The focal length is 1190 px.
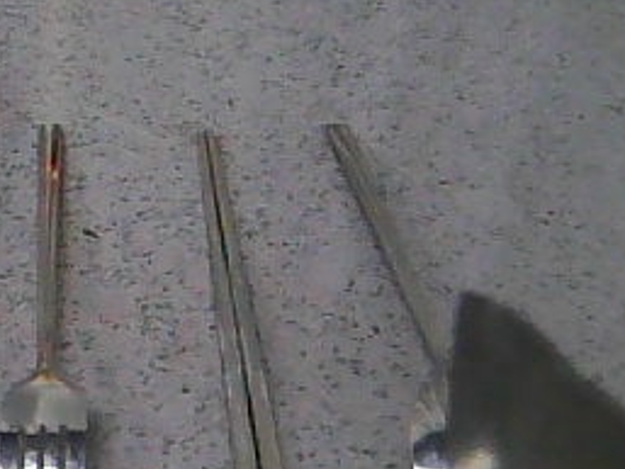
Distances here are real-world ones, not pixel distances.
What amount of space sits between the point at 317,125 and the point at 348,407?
0.14m

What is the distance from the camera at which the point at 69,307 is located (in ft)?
1.23

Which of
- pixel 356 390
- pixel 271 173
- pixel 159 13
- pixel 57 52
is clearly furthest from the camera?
pixel 159 13

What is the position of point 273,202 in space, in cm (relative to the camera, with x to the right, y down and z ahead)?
(-1.4, -1.1, 43.0)

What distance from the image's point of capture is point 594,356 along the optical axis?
1.298 ft

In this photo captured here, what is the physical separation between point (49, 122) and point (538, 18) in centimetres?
23.4

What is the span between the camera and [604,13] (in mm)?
566

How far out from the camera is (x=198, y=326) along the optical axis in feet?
1.24

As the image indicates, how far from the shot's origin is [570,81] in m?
0.52

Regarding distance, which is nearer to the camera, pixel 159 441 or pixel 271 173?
pixel 159 441

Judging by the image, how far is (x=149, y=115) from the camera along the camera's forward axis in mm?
459

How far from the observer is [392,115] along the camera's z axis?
1.577ft

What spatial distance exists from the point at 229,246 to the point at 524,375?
303 millimetres

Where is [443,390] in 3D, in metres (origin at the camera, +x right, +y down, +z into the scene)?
(0.038, 0.045, 0.373)

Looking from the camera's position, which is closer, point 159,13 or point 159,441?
point 159,441

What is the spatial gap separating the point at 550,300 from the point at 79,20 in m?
0.23

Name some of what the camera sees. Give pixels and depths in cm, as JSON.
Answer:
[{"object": "fork", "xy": [44, 356], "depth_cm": 35.6}, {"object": "chopsticks", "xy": [244, 353], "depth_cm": 37.2}, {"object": "spoon", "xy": [407, 283], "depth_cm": 40.6}]

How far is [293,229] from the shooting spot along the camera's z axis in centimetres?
42.0
